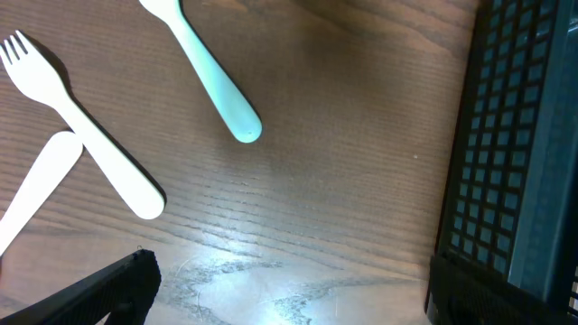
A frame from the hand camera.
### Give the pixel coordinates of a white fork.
(86, 135)

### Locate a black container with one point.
(515, 154)

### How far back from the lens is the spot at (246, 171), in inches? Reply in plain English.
Around 8.7 inches.

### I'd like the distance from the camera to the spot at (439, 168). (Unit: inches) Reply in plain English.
9.2 inches or so.

